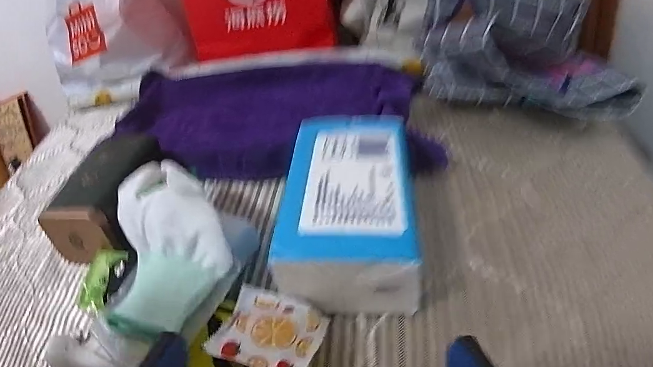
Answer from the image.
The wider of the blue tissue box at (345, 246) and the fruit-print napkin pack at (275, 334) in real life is the blue tissue box.
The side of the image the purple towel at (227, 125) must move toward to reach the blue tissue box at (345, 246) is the right.
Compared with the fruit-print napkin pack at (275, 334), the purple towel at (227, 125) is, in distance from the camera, farther.
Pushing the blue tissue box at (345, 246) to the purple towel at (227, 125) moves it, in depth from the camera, farther
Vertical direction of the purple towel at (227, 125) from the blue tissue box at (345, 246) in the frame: up
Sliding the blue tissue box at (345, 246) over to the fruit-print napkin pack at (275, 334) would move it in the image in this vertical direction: down.
